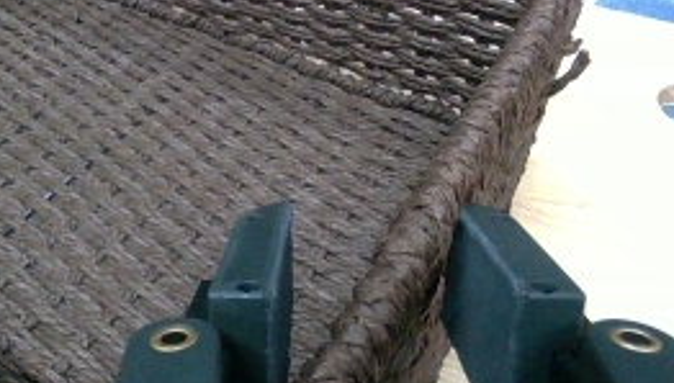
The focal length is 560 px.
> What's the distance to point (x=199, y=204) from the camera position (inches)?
9.5 inches
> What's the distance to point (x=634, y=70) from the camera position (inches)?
13.1 inches
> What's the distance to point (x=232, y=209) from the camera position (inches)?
9.4 inches
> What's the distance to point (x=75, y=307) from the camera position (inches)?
8.1 inches
